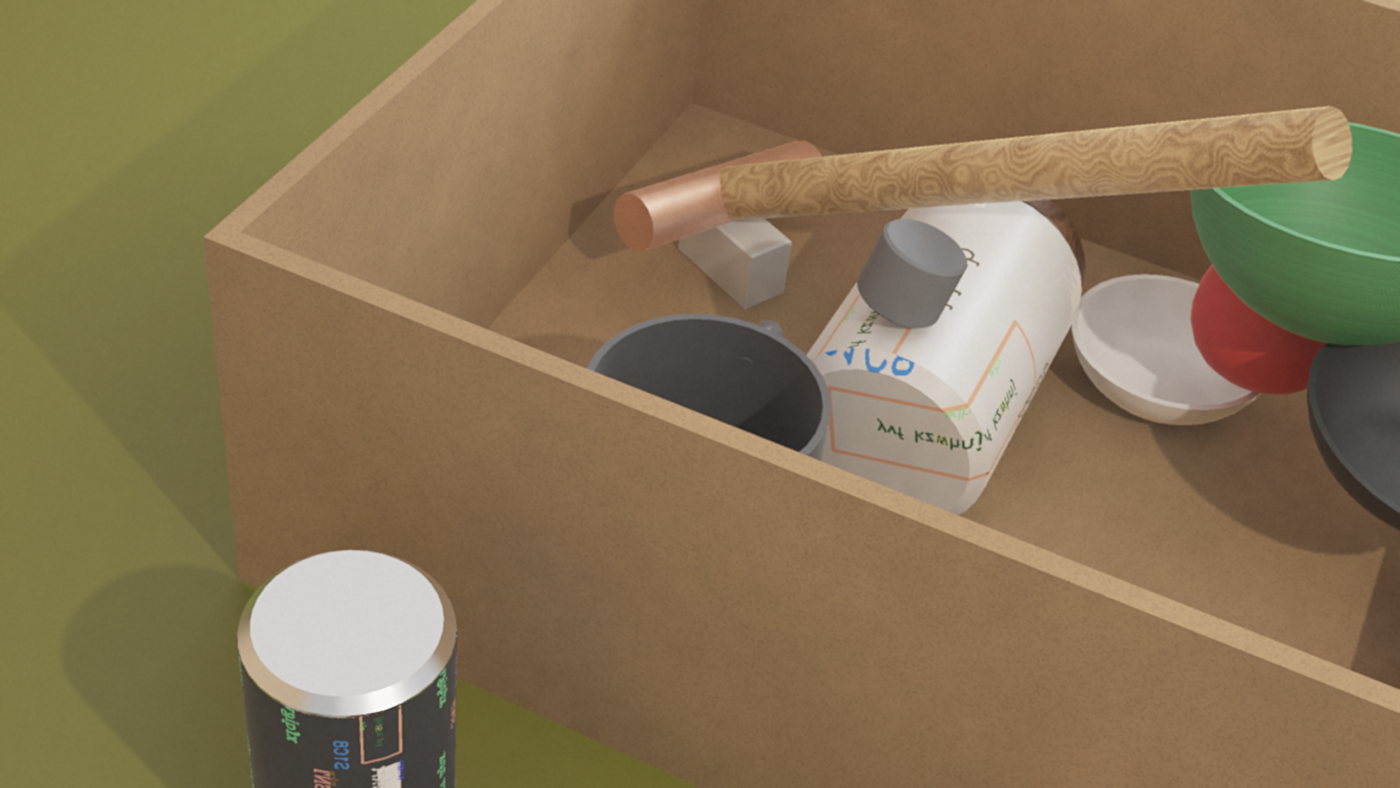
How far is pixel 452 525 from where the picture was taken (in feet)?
2.215

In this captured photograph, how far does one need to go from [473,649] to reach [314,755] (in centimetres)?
13.8

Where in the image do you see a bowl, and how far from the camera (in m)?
[1151, 352], 0.898 m

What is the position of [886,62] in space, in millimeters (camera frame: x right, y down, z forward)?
(92, -164, 954)

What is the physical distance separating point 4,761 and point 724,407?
297mm

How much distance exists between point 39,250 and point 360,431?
30.2 cm

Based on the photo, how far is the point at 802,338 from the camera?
889 mm

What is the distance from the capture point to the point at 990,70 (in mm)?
931

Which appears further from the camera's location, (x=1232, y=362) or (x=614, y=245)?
(x=614, y=245)

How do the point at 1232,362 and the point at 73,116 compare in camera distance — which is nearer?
the point at 1232,362

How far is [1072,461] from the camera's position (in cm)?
84.5

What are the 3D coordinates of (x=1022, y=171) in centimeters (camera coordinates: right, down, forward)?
(12.4, -8.6, 74.3)

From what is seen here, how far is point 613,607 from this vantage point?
0.663 metres

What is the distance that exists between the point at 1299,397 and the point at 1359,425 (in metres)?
0.119

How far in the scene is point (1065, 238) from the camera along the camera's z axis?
842 mm

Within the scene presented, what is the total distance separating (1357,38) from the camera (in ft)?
2.759

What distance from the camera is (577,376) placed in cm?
60.7

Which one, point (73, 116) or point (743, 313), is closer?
point (743, 313)
